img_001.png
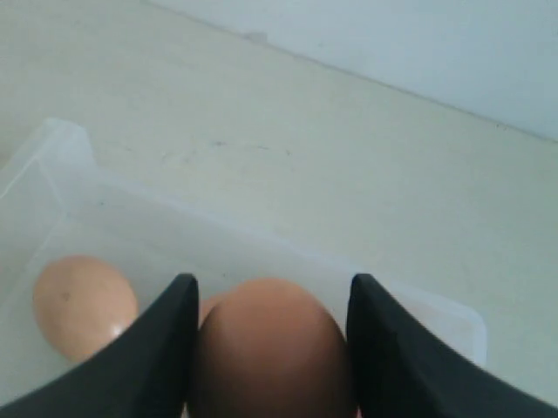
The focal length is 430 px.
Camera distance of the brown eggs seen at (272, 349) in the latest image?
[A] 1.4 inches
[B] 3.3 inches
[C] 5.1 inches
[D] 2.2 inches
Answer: B
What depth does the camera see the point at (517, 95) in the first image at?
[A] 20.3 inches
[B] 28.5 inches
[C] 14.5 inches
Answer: C
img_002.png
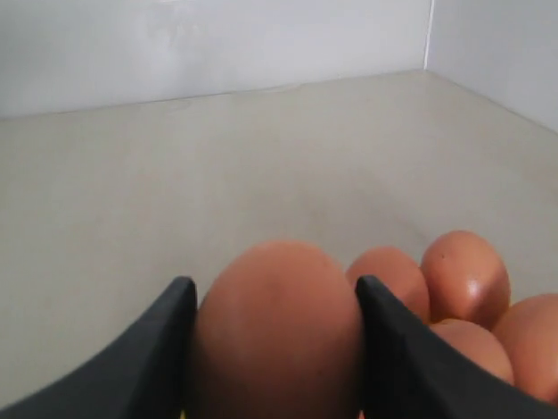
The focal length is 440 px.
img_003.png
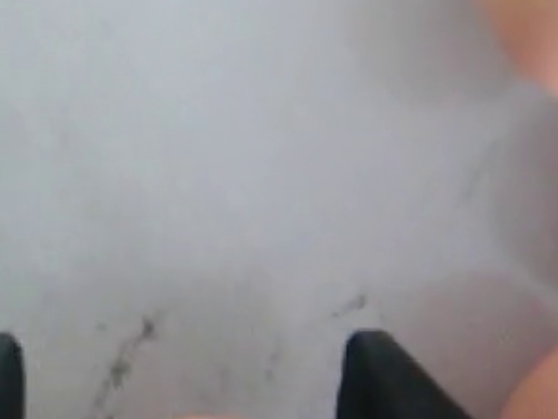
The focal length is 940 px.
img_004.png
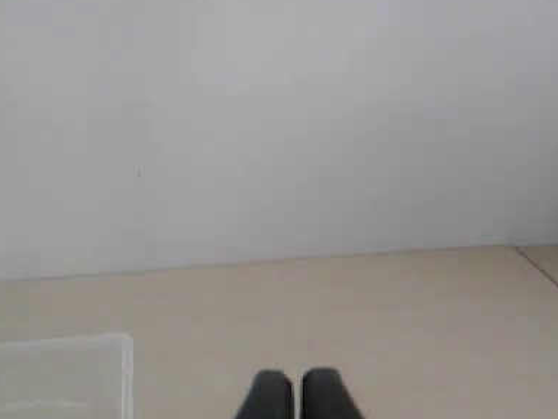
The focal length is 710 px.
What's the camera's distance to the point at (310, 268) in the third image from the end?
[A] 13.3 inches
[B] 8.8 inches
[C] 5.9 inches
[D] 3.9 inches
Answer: D
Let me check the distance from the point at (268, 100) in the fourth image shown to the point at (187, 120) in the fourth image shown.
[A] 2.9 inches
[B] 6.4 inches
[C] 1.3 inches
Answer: A
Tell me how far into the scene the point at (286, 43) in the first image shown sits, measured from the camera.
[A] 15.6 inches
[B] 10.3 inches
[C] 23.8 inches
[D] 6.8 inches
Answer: A
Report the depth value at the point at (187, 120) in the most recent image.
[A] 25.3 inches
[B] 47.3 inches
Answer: A
